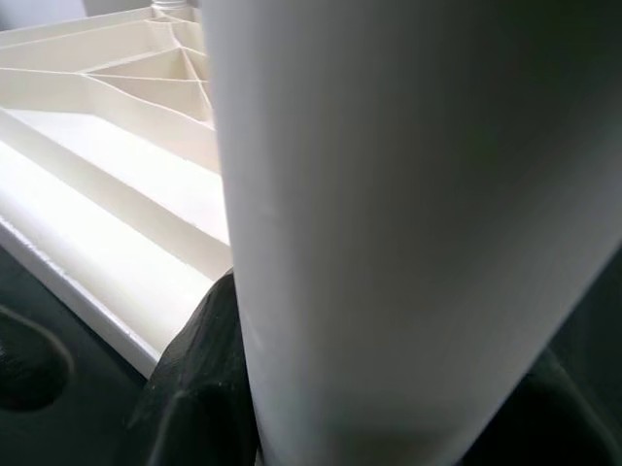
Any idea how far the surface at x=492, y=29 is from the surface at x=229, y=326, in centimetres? 5.3 centimeters
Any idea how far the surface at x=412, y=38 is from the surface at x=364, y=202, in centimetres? 1.9 centimeters
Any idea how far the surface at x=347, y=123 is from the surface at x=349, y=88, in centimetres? 0.4 centimeters
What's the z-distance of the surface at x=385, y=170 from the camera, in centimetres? 4.7 centimeters
